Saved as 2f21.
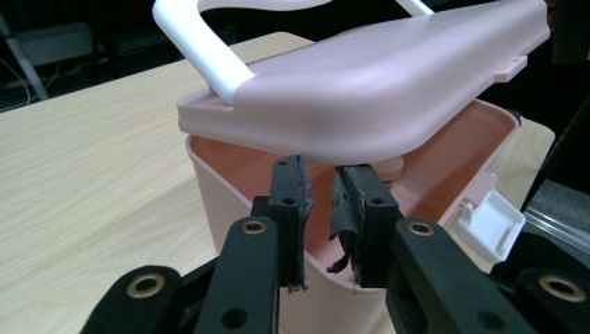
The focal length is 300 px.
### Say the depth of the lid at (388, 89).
92 mm.

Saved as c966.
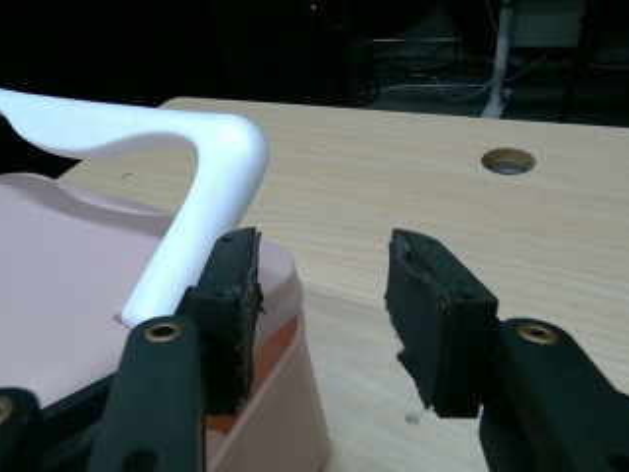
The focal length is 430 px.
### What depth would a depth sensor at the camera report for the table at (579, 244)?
350 mm.

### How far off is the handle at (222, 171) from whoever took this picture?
122 mm.

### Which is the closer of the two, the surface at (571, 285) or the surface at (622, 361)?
The surface at (622, 361).

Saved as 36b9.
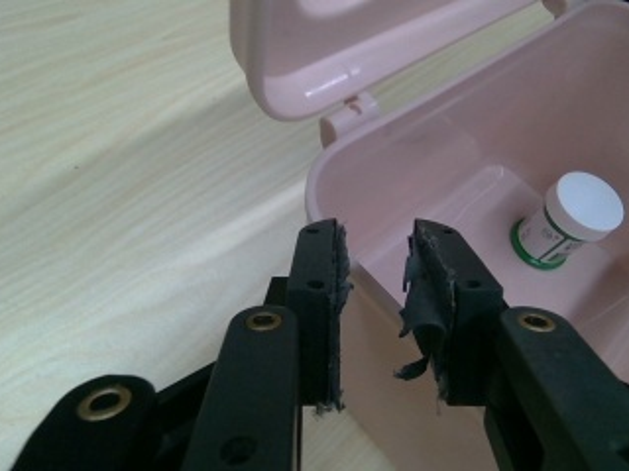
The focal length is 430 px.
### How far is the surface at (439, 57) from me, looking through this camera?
368 mm.

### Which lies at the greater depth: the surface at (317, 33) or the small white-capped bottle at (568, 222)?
The small white-capped bottle at (568, 222).

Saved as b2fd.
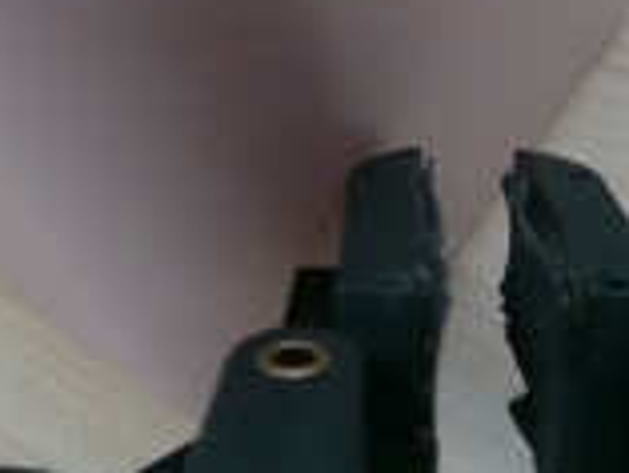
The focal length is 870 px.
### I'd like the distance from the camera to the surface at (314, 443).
63 mm.

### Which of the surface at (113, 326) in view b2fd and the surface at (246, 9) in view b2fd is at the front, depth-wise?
The surface at (246, 9) in view b2fd.

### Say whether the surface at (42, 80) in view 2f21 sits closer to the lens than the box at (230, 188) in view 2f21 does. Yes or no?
No.

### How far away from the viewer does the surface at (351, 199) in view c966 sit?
435 mm.

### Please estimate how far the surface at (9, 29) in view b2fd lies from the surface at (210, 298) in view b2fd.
35 mm.

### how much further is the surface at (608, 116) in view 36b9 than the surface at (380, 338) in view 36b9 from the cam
116 mm.

